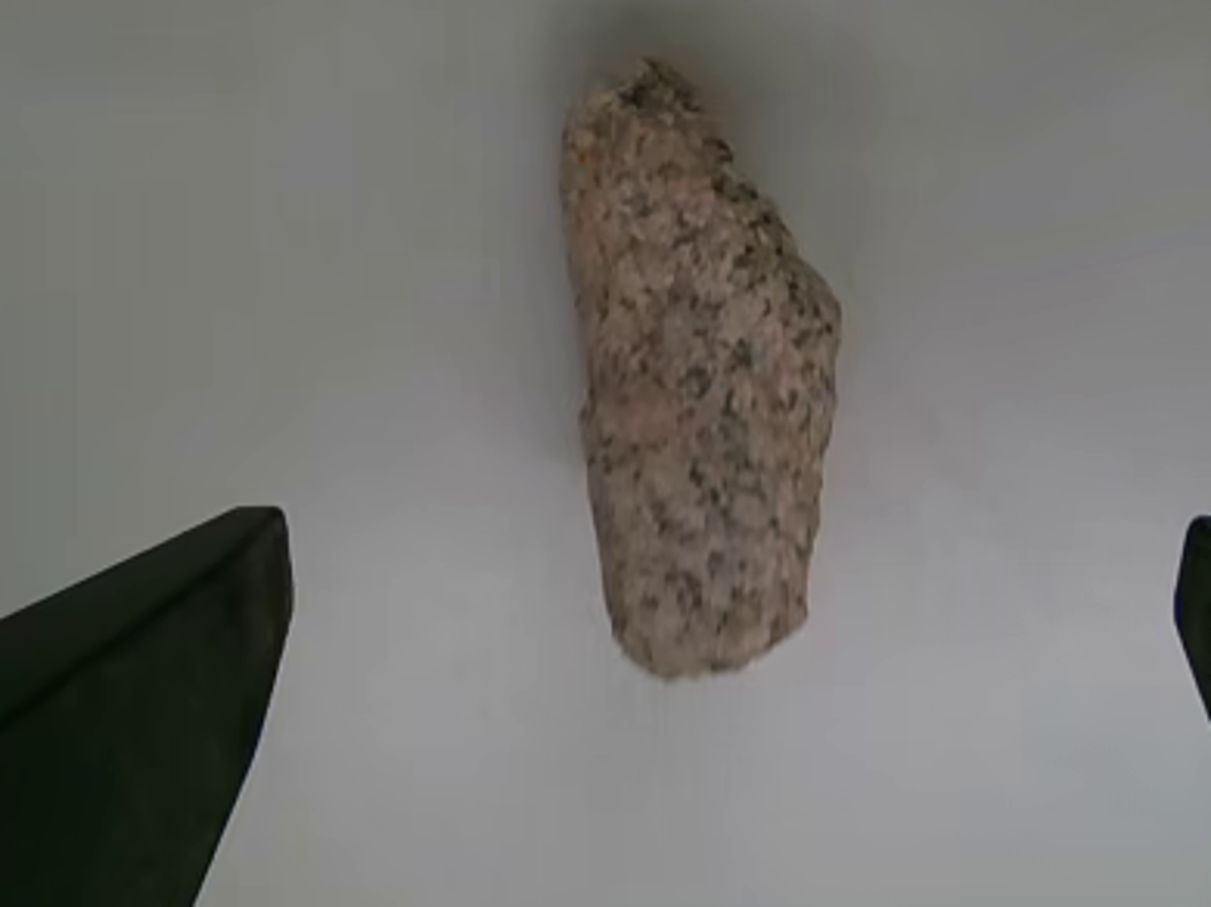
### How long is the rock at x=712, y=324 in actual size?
around 6.8 centimeters

